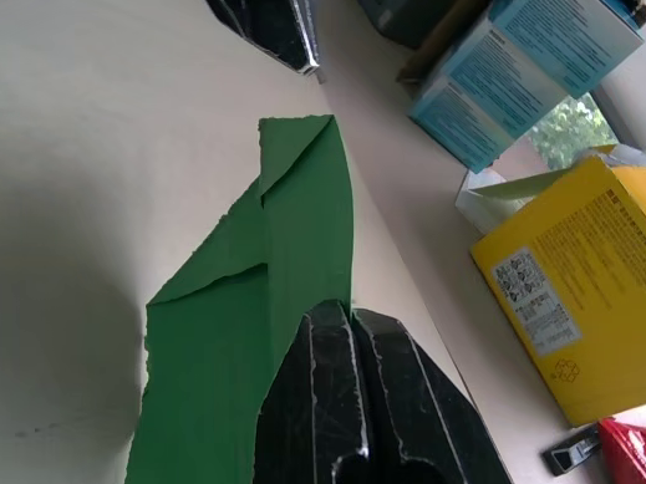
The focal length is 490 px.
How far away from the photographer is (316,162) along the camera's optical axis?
127 millimetres

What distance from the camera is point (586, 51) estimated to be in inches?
14.80

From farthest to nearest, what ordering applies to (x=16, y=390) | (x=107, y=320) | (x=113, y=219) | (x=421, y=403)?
(x=113, y=219) → (x=107, y=320) → (x=16, y=390) → (x=421, y=403)

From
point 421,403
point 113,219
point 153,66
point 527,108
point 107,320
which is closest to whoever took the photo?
point 421,403

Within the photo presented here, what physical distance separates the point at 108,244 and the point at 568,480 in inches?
11.14

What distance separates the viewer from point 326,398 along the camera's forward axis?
6.3 centimetres

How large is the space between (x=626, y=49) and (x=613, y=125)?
0.630ft

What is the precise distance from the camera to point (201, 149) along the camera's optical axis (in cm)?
27.1

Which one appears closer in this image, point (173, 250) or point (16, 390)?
point (16, 390)

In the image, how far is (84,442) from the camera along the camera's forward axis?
0.499ft

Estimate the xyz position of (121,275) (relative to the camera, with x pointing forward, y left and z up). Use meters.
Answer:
(0.197, 0.082, -0.014)

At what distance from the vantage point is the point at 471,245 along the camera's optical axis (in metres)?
0.39

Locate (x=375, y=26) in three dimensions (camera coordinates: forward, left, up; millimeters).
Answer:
(556, -59, 242)

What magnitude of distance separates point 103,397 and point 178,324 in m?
0.04

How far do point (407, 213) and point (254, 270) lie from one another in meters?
0.24

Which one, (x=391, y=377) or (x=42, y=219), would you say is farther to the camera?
(x=42, y=219)

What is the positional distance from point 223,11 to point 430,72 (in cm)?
41.5

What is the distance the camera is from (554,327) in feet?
1.07

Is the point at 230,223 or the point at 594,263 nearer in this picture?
the point at 230,223

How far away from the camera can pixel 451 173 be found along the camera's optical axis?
45.8 centimetres

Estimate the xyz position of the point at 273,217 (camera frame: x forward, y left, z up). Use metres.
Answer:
(0.131, 0.013, 0.007)

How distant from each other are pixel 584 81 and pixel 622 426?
257mm

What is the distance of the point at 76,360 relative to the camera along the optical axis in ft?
0.55
